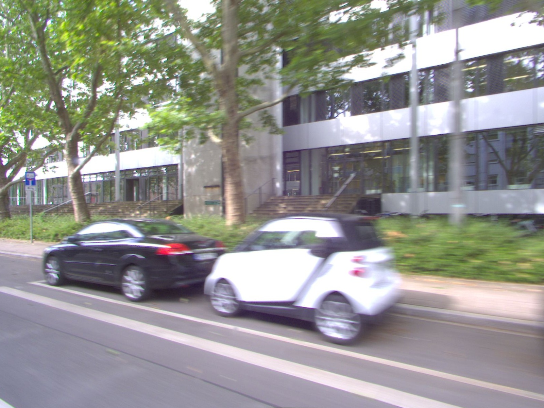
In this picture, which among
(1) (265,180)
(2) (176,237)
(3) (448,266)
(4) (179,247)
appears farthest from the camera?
(1) (265,180)

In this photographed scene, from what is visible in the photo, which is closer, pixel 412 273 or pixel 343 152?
pixel 412 273

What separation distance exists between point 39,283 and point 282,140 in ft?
47.0

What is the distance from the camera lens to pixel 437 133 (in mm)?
18371

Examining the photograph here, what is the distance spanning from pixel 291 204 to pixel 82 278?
38.9ft

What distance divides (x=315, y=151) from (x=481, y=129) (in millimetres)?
10195

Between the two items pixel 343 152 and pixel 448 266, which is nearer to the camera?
pixel 448 266

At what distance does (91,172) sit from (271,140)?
26127 mm

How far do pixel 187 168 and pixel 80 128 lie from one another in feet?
25.3

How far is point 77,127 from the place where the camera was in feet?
50.1

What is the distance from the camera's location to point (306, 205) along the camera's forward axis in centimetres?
1715

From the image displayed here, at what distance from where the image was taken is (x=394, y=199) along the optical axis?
19.6 metres

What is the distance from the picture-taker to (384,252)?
4454 millimetres

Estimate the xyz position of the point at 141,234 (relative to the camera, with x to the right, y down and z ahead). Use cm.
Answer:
(-235, 53, 613)

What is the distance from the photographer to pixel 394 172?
67.6 ft

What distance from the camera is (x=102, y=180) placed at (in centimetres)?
3649

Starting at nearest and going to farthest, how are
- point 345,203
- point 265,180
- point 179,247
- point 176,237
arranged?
point 179,247 → point 176,237 → point 345,203 → point 265,180

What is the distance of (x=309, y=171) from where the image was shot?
23.9 metres

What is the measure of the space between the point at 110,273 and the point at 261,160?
14.0 meters

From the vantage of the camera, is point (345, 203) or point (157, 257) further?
point (345, 203)

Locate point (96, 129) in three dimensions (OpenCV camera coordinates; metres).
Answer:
(-7.22, -2.97, 14.10)

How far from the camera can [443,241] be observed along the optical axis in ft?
23.0

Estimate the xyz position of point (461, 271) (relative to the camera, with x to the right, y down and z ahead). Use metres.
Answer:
(3.84, 1.31, 6.57)
